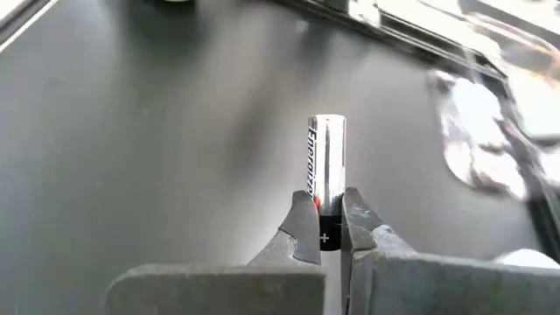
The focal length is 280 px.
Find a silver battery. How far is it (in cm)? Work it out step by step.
Location: (325, 176)
Edge pixels: (307, 182), (344, 183)
Span in pixels = sqrt((344 - 307)**2 + (183 - 182)**2) = 37 px
Physical span ~ 1.4 cm
Distance = focal length * physical span / span in pixels = 280 * 1.4 / 37 = 10.6 cm
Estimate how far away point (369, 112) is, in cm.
42.5
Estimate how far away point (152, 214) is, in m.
0.27
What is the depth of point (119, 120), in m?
0.30
